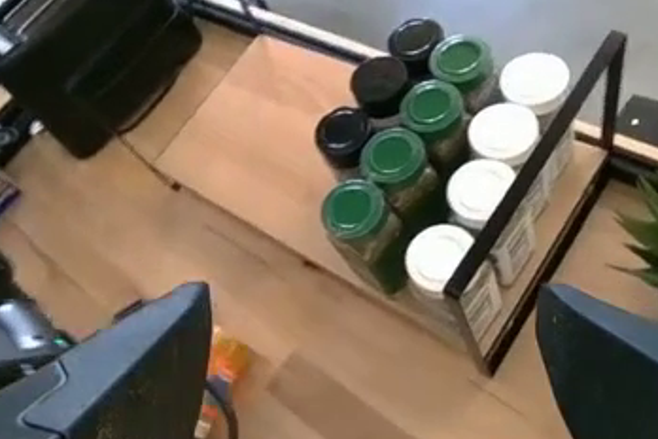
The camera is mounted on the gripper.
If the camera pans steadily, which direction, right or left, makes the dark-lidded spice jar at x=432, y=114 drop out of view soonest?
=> Left
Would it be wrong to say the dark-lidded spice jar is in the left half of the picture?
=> Yes
